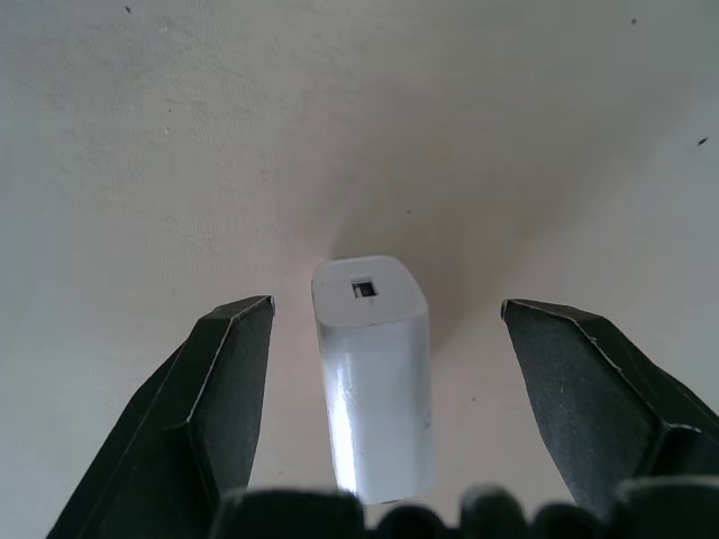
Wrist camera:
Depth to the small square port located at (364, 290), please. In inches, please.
4.0 inches

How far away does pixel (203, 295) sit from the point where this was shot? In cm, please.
12.3 centimeters

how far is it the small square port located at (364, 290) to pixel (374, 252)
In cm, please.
2.4 centimeters

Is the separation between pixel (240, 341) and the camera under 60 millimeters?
No

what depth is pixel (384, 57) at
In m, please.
0.105 meters

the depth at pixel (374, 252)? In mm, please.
124 millimeters

